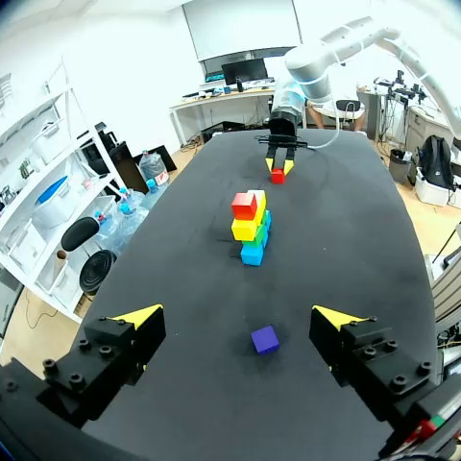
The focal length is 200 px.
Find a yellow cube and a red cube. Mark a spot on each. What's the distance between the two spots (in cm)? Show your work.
Yellow cube: pixel (244, 230), depth: about 30.3 cm
Red cube: pixel (244, 206), depth: about 29.1 cm
Offset across the image: about 3.5 cm
Depth offset = 30.3 - 29.1 = 1.2 cm
Total distance = sqrt(offset across the image^2 + depth offset^2) = sqrt(3.5^2 + 1.2^2) = 3.7 cm
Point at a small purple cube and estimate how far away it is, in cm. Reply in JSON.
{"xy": [263, 338], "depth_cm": 24.0}
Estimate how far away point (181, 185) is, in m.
0.603
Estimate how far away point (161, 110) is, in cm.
235.6
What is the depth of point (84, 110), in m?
0.993
